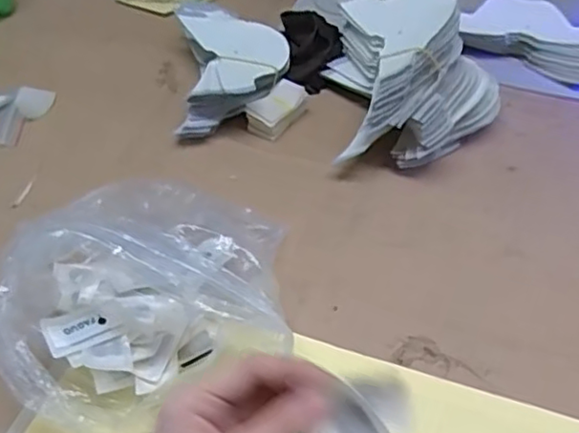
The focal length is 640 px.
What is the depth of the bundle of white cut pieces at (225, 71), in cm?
63.6
